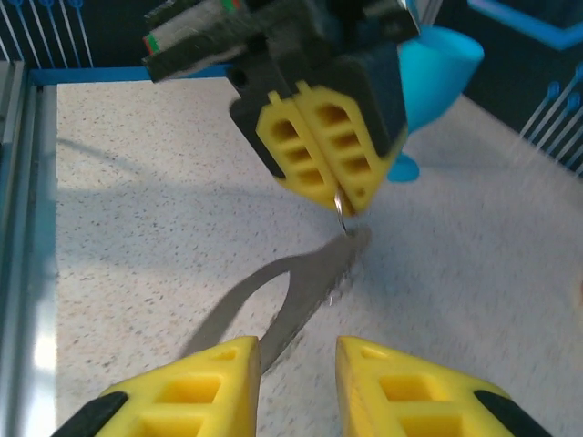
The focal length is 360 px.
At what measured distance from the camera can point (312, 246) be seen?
369mm

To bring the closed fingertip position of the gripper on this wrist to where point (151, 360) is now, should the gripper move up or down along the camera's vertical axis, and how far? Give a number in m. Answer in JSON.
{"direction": "down", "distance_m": 0.069}

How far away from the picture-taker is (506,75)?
62.9cm

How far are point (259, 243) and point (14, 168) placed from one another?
288 mm

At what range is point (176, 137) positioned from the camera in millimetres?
465

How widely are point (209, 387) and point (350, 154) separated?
88 mm

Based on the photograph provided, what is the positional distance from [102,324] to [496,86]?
28.36 inches

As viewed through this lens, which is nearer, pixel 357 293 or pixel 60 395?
pixel 60 395

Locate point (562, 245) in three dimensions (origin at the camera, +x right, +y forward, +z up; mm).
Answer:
(329, 430, -28)

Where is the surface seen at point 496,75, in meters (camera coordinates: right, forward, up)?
(0.372, 0.643, 0.268)

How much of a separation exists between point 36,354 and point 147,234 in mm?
131

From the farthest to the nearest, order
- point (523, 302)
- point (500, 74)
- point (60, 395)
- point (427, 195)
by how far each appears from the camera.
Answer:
point (500, 74) → point (427, 195) → point (523, 302) → point (60, 395)

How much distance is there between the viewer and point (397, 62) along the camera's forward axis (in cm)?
13.5

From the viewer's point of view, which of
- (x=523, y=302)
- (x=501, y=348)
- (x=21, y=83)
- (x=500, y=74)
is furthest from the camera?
(x=500, y=74)

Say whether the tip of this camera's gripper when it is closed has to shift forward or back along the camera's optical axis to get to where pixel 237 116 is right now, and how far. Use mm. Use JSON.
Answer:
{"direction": "forward", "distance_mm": 34}

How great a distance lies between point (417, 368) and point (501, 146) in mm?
626

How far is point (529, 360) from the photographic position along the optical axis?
312 millimetres

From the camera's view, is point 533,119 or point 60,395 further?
point 533,119

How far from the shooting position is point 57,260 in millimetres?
311

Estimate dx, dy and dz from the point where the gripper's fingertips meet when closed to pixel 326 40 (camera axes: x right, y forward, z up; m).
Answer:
(0.008, 0.005, 0.085)

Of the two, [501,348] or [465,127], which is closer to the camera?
[501,348]

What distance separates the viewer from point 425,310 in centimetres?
33.3

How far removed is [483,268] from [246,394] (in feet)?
1.243

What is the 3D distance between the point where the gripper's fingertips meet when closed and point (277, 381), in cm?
19.5

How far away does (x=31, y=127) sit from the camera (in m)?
0.451

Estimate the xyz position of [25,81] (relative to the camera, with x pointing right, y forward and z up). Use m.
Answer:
(-0.393, 0.520, 0.207)

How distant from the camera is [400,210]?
0.429 m
